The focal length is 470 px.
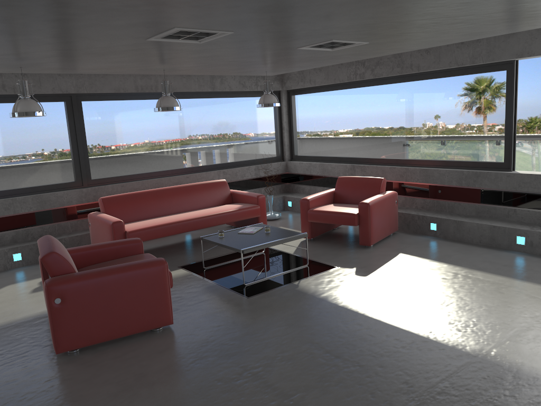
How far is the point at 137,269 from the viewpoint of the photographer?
13.7ft

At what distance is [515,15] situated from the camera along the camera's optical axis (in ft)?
13.4

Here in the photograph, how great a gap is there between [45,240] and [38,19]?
2077mm

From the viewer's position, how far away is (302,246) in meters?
6.96

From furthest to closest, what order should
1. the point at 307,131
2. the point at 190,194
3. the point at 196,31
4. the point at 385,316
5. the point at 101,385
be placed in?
1. the point at 307,131
2. the point at 190,194
3. the point at 385,316
4. the point at 196,31
5. the point at 101,385

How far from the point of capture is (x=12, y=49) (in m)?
4.27

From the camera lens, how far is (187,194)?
305 inches

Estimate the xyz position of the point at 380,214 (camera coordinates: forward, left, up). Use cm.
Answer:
(674, -158, -17)

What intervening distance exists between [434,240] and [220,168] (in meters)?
4.27

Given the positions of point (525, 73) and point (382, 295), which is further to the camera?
point (525, 73)

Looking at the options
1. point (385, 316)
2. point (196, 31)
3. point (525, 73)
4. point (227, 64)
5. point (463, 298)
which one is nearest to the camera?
point (196, 31)

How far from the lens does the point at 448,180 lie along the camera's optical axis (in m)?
7.14

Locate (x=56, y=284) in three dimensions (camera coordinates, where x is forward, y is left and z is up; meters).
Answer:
(3.87, 1.77, -0.67)

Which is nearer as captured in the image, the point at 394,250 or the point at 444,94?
the point at 394,250

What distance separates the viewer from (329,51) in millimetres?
5622

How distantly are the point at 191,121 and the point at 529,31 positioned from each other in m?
5.56

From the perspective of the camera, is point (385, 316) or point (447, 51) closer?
point (385, 316)

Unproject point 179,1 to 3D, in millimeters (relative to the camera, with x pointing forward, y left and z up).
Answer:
(2944, 573, 1267)

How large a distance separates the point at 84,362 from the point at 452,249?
15.6 feet

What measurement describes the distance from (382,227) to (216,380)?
4.05 metres

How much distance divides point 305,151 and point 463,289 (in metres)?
5.45

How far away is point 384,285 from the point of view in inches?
203

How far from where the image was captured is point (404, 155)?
312 inches
